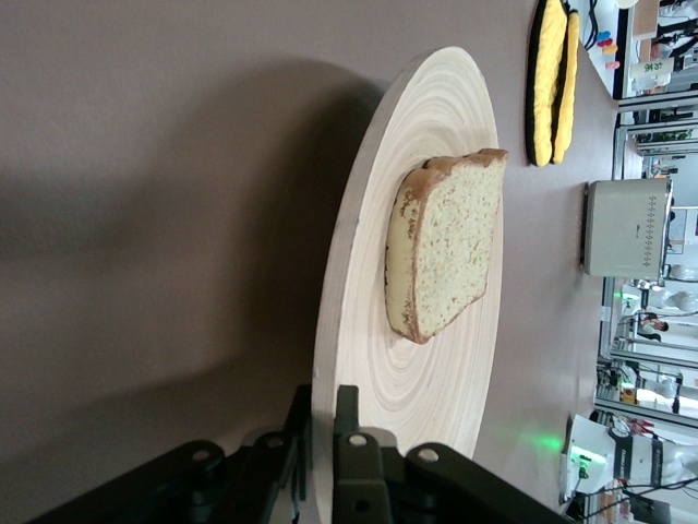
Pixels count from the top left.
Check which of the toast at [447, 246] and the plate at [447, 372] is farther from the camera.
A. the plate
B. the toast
A.

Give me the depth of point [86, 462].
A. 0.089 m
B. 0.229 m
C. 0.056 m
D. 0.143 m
D.

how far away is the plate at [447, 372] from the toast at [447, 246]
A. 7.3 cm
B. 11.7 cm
B.

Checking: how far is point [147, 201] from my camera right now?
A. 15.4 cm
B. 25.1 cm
A.

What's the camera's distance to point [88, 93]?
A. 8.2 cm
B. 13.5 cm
B.

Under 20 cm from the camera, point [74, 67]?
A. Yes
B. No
A.

